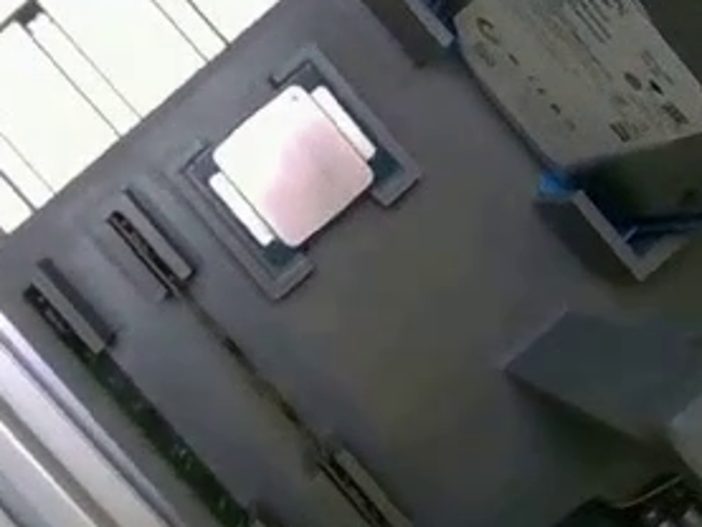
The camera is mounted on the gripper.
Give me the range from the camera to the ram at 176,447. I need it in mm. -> Approximately 327 millimetres
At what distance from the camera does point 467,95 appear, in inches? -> Approximately 13.6 inches
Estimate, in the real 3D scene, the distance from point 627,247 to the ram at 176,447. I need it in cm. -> Approximately 15.6 centimetres
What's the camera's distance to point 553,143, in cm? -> Approximately 32.4 centimetres
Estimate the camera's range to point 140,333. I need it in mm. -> Approximately 334 millimetres
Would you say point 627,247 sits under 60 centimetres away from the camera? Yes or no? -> Yes
